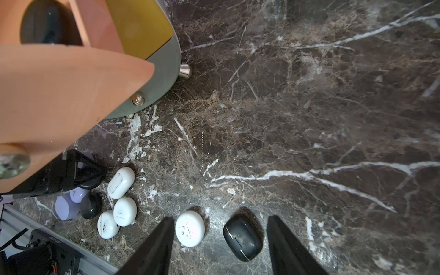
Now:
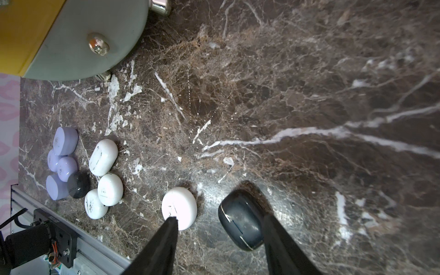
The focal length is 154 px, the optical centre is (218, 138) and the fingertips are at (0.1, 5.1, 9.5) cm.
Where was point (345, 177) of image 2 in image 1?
[311, 206]
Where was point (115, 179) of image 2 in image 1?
[130, 202]
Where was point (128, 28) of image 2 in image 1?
[160, 88]
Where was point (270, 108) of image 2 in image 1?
[262, 155]
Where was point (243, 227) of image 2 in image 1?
[243, 243]
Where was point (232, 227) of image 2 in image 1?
[234, 243]
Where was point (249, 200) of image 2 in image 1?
[247, 222]
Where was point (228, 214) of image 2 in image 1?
[231, 232]
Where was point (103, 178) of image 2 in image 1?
[119, 201]
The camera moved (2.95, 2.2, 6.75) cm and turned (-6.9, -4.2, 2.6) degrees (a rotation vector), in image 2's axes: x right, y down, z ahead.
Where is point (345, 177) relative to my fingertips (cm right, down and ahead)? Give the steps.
Same point in image 1: (311, 206)
Lens distortion: small
Without the rotation = (311, 206) rotated by (6.9, 4.2, -2.6) degrees = (325, 183)
Parallax in x = 325 - 345 = -20 px
Pixels from centre = 325 - 218 = 107 px
Depth = (focal length * move right - pixels from centre * move ahead) / parallax = (154 * 2.95 - 107 * 6.75) / (-20) = (454.3 - 722.25) / (-20) = -267.95 / (-20) = 13.4 cm
Right of the camera: about 11.1 cm
Down from the camera: about 3.2 cm
Offset = (right, down, depth) - fingertips = (11.1, 3.2, 13.4) - (0.1, 5.1, 9.5) = (11.0, -1.9, 3.9) cm
Between the fingers? no
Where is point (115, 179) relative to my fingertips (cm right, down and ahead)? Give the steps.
Same point in image 1: (130, 202)
Lens distortion: small
Without the rotation = (130, 202) rotated by (6.9, 4.2, -2.6) degrees = (150, 183)
Parallax in x = 150 - 115 = 35 px
Pixels from centre = 150 - 218 = -68 px
Depth = (focal length * move right - pixels from centre * move ahead) / parallax = (154 * 2.95 - (-68) * 6.75) / 35 = (454.3 - (-459)) / 35 = 913.3 / 35 = 26.1 cm
Right of the camera: about -17.4 cm
Down from the camera: about 6.6 cm
Offset = (right, down, depth) - fingertips = (-17.4, 6.6, 26.1) - (0.1, 5.1, 9.5) = (-17.5, 1.5, 16.6) cm
Between the fingers? no
